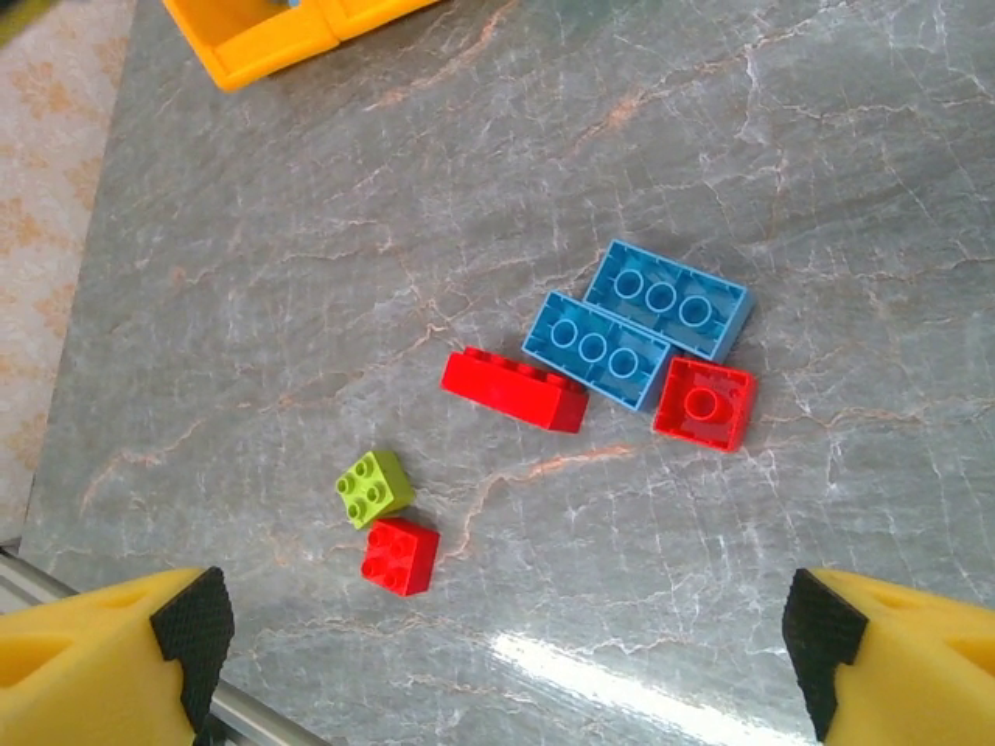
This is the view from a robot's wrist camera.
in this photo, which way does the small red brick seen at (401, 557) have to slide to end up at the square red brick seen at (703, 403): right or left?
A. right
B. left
A. right
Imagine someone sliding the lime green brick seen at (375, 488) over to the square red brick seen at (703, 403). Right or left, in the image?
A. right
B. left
A. right
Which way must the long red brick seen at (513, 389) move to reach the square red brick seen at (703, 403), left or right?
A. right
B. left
A. right
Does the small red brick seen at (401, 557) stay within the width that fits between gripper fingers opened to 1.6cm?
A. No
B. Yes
A. No
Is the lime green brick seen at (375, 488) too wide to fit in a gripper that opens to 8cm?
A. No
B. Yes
A. No
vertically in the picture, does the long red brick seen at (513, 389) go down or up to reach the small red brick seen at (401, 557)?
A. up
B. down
B. down
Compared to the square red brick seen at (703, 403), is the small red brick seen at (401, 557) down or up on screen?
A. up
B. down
B. down
